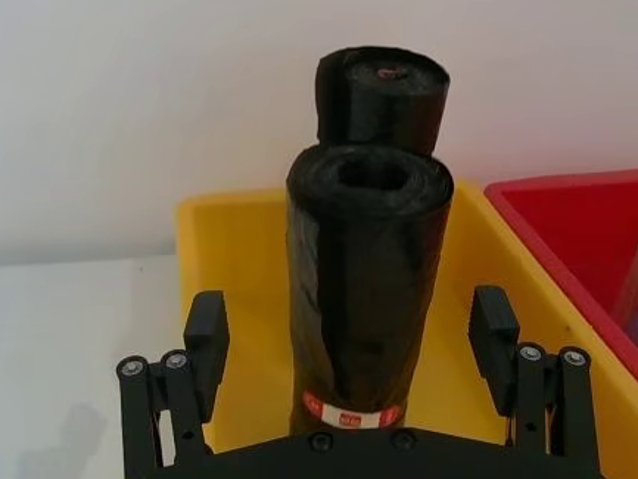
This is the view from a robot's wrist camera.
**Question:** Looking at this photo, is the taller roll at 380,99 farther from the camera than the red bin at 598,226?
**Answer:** no

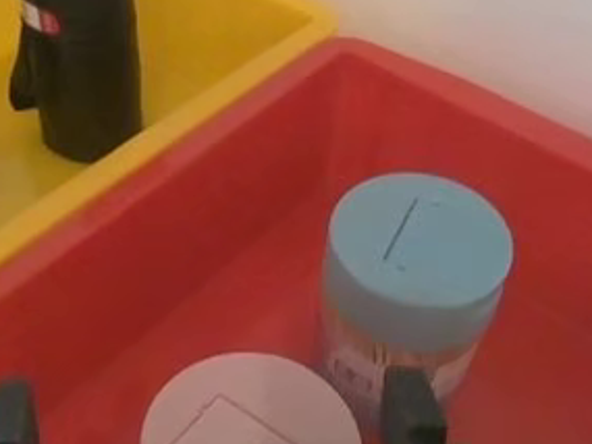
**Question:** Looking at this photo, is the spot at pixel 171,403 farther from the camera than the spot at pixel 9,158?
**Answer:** no

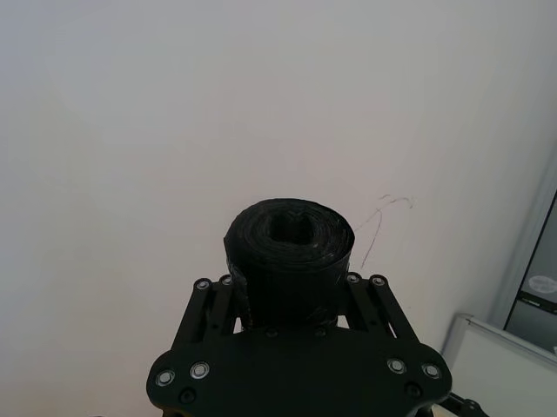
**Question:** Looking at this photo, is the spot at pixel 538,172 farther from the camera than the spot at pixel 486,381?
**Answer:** yes

